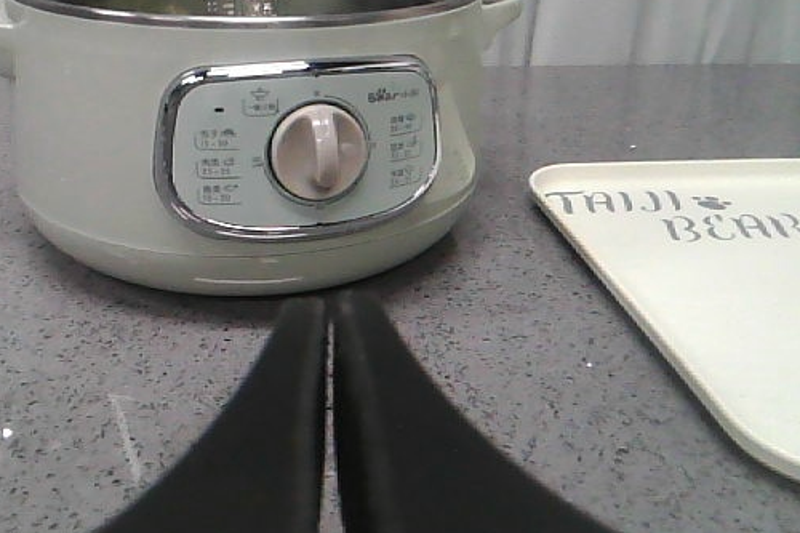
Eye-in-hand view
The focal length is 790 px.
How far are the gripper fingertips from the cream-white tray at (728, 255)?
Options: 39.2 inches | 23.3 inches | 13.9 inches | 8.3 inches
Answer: 13.9 inches
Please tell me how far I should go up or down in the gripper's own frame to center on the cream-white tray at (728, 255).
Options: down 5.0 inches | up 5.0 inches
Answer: down 5.0 inches
